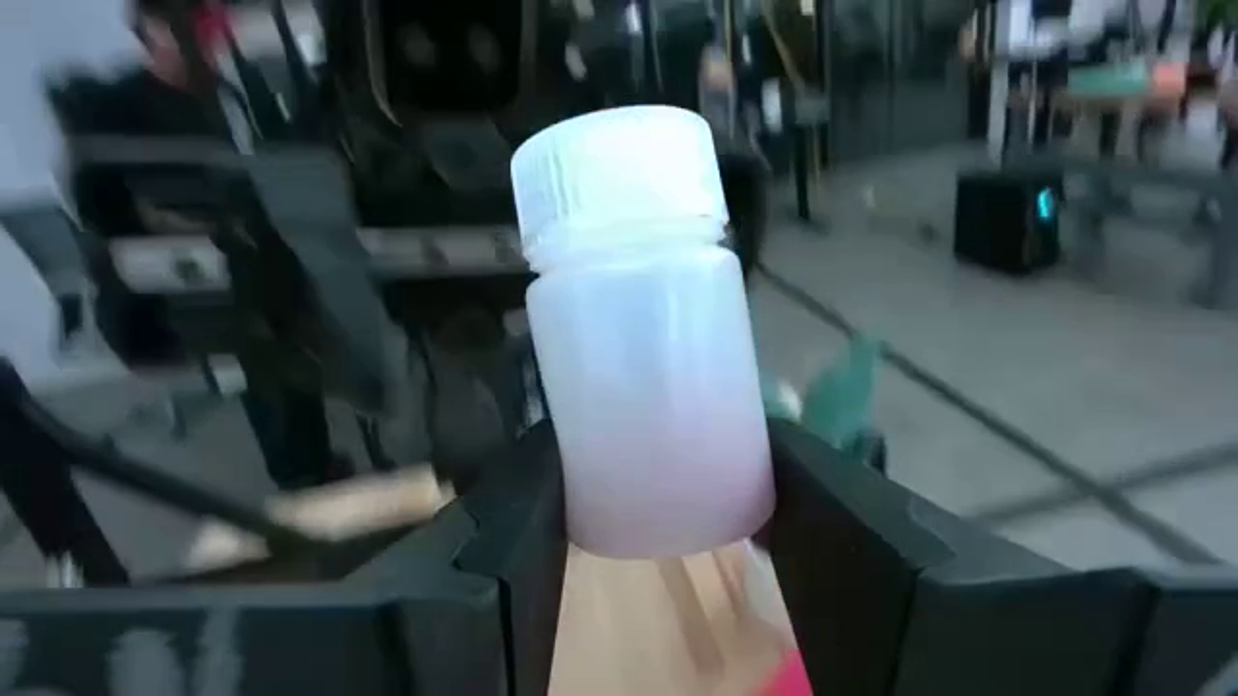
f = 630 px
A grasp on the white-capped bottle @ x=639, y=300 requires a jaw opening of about 3.1 cm.
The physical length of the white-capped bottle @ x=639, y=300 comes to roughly 6.2 cm.
